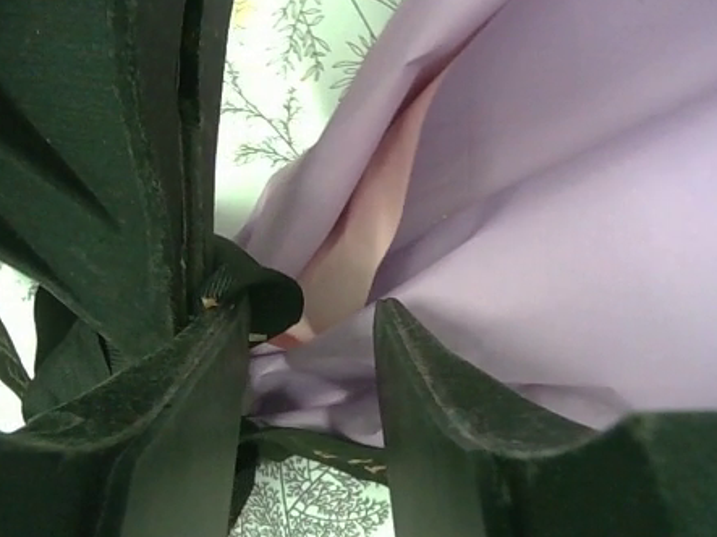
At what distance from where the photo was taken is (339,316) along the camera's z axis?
16.7 cm

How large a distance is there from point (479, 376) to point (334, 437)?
8.4cm

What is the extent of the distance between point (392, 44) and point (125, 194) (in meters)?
0.083

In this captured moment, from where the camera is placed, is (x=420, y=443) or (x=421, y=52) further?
(x=421, y=52)

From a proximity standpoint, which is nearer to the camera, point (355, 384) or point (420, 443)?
point (420, 443)

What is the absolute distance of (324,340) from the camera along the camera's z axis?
16.2 cm

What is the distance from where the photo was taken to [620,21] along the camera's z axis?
0.617ft

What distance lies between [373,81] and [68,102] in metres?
0.082

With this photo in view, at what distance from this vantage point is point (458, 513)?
0.065m

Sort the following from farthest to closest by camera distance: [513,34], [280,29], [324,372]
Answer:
[280,29]
[513,34]
[324,372]

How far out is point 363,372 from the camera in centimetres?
16.6

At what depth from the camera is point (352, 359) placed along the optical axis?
6.42 inches

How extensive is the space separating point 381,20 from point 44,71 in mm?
166

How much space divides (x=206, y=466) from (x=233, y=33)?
18.5 cm

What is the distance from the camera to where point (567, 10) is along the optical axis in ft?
0.618

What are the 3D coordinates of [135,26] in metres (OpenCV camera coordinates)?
(-0.028, -0.030, 0.076)

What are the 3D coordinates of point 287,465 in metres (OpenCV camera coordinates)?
(-0.024, 0.065, 0.213)

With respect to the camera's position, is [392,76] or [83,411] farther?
[392,76]

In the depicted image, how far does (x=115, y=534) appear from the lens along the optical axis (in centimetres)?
5.7

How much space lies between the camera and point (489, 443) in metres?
0.066

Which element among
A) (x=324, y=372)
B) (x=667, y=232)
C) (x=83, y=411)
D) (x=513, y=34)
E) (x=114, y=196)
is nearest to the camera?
(x=83, y=411)

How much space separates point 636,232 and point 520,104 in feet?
0.199

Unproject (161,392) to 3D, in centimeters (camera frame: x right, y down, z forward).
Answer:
(-2.7, 1.7, 8.7)
